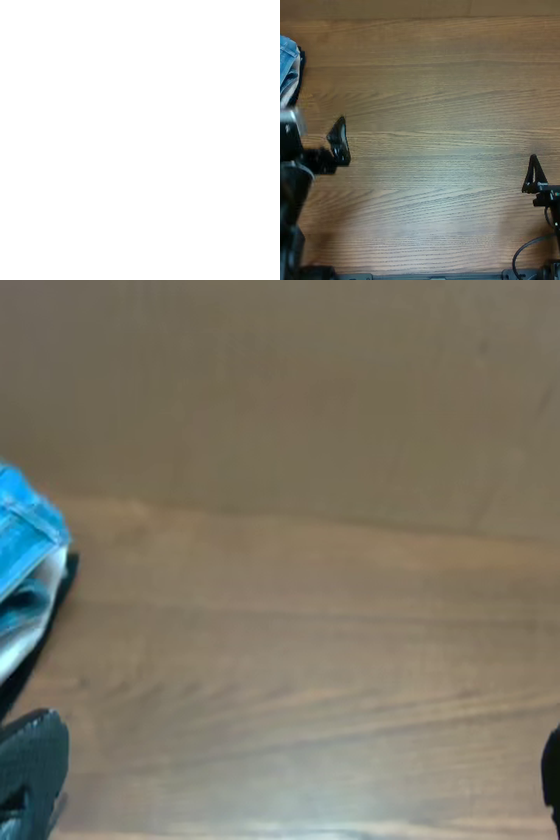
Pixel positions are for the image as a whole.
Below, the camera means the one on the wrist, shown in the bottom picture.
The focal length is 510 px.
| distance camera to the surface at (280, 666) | 477 millimeters. |
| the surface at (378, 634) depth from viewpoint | 526 millimeters. |
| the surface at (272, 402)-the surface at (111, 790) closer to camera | The surface at (111, 790). |
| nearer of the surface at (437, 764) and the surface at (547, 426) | The surface at (437, 764). |
